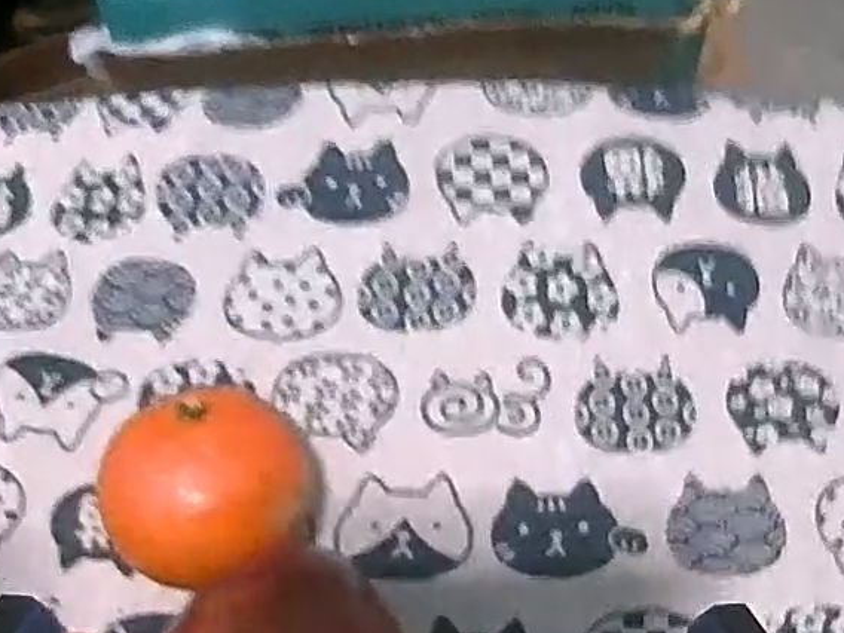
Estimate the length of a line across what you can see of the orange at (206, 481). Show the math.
Real span: about 6.3 cm
Endpoints: (106, 531), (302, 434)
Span in the image = sqrt((302 - 106)^2 + (531 - 434)^2) = 219 px
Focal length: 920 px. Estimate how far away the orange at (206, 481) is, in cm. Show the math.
Distance from the camera = focal length * real span / span in the image = 920 * 6.3 / 219 = 26.5 cm
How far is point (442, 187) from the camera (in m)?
0.338
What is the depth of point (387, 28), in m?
0.476
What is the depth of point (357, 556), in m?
0.288
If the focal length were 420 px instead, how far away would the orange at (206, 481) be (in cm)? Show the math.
Distance from the camera = focal length * real span / span in the image = 420 * 6.3 / 219 = 12.1 cm
